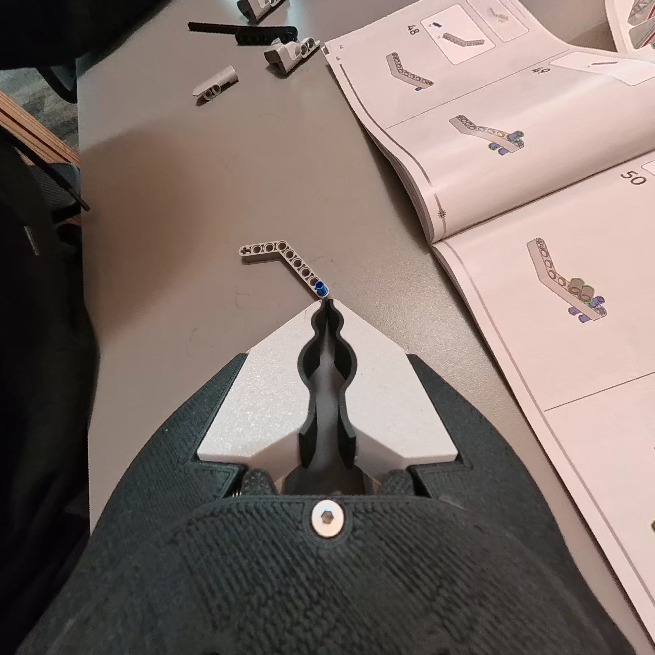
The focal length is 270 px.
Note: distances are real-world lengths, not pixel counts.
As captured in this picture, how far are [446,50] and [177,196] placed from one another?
212 millimetres

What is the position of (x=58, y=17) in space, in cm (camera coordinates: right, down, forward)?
(-23.1, -26.6, 23.6)

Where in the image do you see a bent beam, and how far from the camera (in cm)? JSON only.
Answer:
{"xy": [293, 259], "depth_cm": 16.1}

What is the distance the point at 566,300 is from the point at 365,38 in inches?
9.13

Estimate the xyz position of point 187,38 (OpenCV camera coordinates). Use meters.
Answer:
(-0.128, -0.265, 0.252)

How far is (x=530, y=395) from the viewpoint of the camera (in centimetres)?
12.4

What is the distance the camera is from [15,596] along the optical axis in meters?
0.156

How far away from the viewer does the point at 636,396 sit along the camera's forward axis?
11.6 cm

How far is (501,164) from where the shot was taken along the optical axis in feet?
0.436

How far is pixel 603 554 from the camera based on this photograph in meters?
0.107

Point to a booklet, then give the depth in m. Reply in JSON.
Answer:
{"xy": [514, 177], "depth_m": 0.133}

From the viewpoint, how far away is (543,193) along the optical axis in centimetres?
14.2

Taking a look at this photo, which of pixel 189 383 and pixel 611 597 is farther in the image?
pixel 189 383

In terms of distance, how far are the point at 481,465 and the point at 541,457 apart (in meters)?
0.085

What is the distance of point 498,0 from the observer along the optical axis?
19.1 centimetres

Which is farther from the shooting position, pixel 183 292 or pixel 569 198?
pixel 183 292

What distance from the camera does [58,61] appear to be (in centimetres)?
25.9

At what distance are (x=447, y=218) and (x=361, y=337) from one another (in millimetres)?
83
